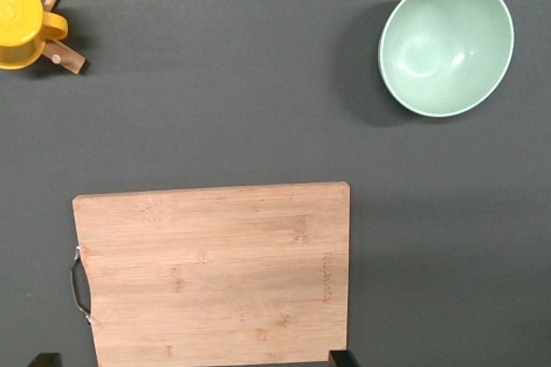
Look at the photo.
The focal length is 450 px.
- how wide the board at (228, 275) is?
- 320 mm
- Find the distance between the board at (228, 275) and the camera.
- 561 mm
